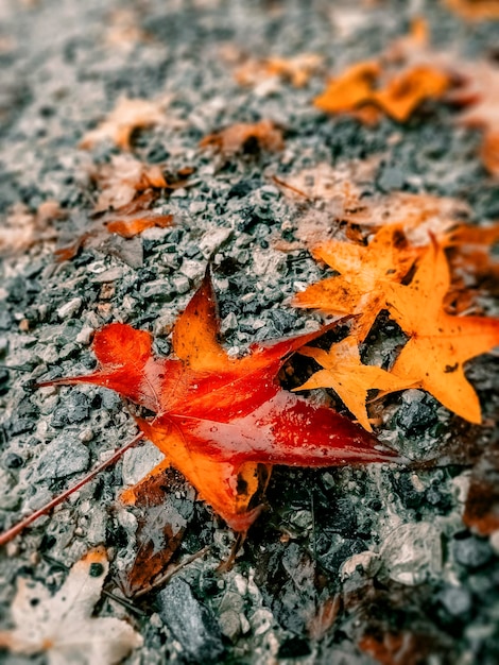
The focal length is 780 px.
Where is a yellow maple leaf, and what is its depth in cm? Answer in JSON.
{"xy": [359, 276], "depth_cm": 29.4}
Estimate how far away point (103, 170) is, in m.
0.381
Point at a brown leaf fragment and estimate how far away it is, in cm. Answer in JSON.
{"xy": [157, 526], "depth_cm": 27.0}
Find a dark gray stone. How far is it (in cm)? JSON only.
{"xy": [63, 458], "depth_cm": 28.5}
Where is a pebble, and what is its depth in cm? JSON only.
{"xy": [412, 552], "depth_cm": 25.7}
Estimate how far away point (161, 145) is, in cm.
39.0
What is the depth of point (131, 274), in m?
0.324
